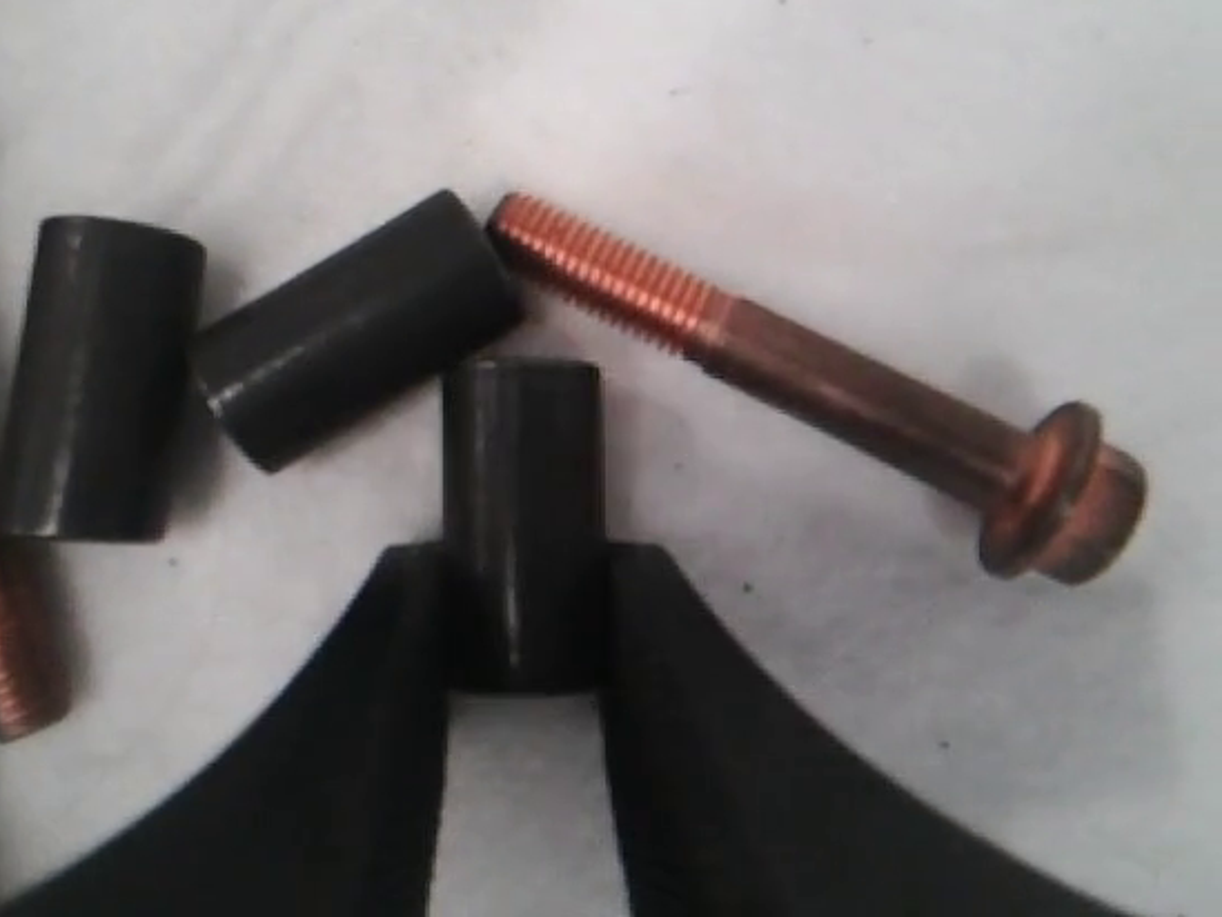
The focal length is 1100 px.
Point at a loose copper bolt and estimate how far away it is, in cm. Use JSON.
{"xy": [820, 392], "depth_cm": 11.0}
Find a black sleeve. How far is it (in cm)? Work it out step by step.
Position in the image: (521, 448)
Endpoints: (523, 359), (523, 693)
Span in pixels = 693 - 359 = 334 px
Actual span ≈ 3.2 cm
Depth = focal length × actual span / span in pixels = 1100 × 3.2 / 334 = 10.5 cm
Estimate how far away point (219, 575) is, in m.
0.119
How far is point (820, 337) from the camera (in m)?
0.113
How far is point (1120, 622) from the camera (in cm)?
11.5
